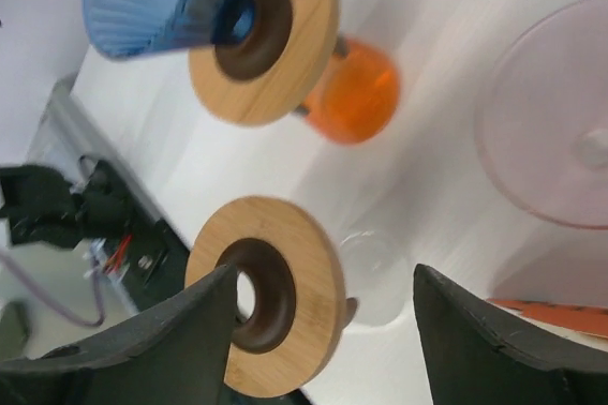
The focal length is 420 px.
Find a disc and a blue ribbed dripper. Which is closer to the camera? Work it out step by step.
Disc: pixel (572, 122), depth: about 29.0 cm
Blue ribbed dripper: pixel (143, 10), depth: about 24.1 cm
Compare the depths: 24.1 < 29.0
Closer to the camera: blue ribbed dripper
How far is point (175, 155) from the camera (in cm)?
52.3
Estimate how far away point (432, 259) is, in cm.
34.0
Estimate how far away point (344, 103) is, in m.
0.346
